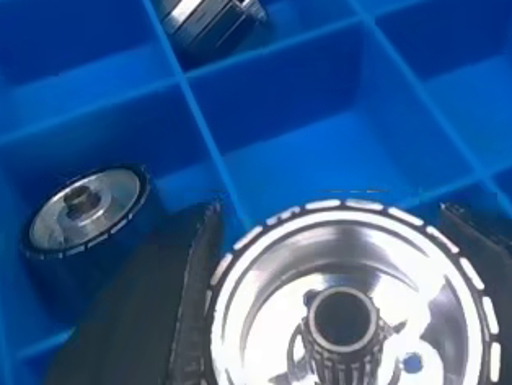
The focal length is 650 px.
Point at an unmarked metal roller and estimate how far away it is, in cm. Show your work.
Location: (354, 358)
Edges: (209, 341), (500, 362)
Span in pixels = sqrt((500 - 209)^2 + (362 - 341)^2) = 292 px
Real span ≈ 3.5 cm
Depth = focal length * real span / span in pixels = 650 * 3.5 / 292 = 7.8 cm
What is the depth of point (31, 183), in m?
0.17
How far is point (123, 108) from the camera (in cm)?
16.4
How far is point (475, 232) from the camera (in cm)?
9.2
